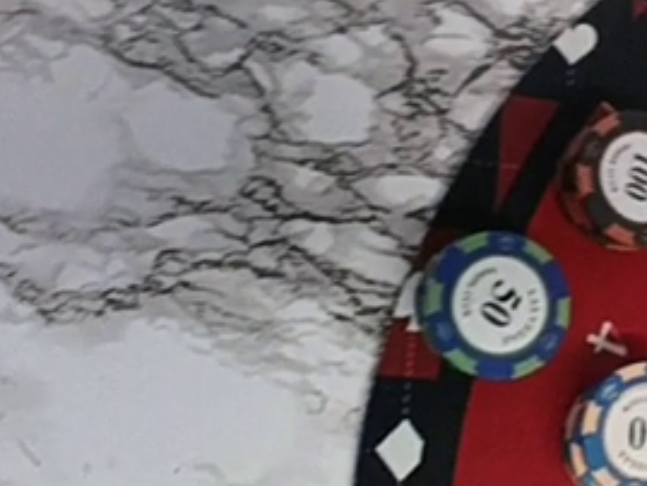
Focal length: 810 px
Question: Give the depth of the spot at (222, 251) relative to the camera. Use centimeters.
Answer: It's 22.4 cm away.

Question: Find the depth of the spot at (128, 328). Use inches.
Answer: 8.6 in from the camera.

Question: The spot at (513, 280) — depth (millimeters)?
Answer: Roughly 214 mm from the viewpoint.

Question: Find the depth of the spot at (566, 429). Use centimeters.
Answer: Around 21.9 cm.

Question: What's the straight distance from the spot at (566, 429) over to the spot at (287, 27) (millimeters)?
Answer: 142 mm

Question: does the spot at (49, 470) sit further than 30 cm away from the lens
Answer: No

